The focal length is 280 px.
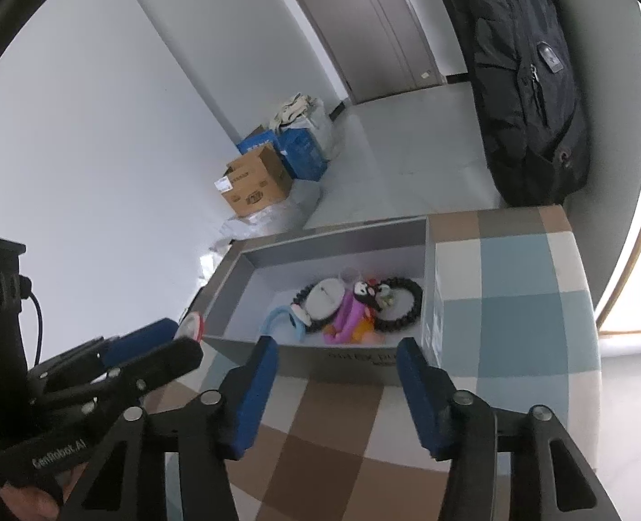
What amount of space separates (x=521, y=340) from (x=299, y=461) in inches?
6.85

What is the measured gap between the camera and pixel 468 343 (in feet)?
0.535

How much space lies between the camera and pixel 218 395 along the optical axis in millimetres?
76

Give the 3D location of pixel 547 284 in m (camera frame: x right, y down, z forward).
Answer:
(0.166, 0.016, 0.154)

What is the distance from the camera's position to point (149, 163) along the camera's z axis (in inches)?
36.54

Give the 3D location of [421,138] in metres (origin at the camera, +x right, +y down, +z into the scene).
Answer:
(0.508, -0.635, 1.275)

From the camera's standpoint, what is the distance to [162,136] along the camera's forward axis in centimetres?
95.9

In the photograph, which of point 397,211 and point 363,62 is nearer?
point 397,211

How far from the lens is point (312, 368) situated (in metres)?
0.179

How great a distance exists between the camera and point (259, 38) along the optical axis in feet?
4.561

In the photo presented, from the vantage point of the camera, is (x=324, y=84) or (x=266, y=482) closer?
(x=266, y=482)

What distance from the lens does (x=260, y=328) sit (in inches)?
10.53

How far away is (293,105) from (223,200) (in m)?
0.601

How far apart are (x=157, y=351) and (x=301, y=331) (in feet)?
0.434

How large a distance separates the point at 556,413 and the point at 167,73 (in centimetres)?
151.1

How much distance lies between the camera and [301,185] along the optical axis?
1242 mm

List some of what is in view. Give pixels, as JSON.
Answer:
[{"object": "black bead bracelet", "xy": [401, 305]}]

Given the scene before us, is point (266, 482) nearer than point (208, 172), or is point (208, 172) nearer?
point (266, 482)
